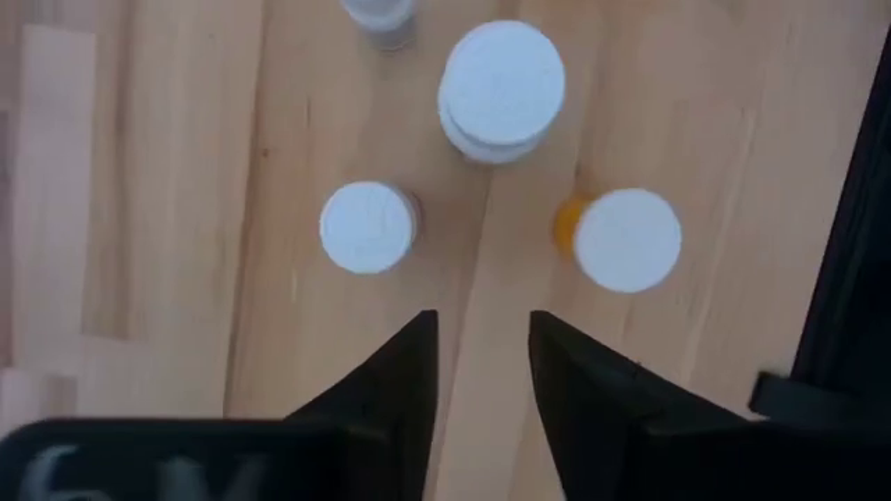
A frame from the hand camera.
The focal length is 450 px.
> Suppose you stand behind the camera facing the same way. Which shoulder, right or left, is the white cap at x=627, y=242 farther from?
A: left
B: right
A
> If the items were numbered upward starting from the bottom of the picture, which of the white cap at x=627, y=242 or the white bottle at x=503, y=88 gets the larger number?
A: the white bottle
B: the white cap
A
